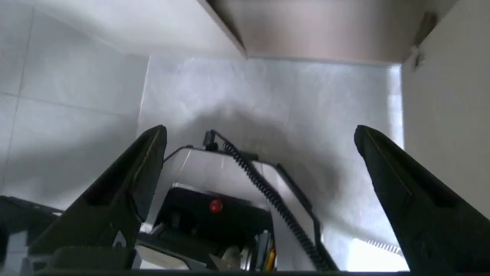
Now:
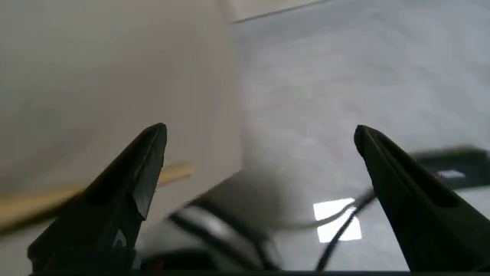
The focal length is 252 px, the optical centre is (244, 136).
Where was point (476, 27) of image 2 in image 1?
out of view
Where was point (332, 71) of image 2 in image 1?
out of view
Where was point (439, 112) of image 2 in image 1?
out of view
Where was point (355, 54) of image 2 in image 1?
out of view
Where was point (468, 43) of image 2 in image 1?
out of view
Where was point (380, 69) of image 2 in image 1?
out of view
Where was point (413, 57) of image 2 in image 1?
out of view
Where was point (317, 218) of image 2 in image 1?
out of view
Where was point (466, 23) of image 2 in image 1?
out of view
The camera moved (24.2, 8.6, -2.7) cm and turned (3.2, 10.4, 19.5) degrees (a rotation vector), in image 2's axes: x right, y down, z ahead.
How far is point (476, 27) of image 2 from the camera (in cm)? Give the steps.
In image 1: out of view, so can't triangulate
Depth ~ 67.9 cm
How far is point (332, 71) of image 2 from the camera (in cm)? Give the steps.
In image 1: out of view, so can't triangulate
Depth ~ 72.7 cm
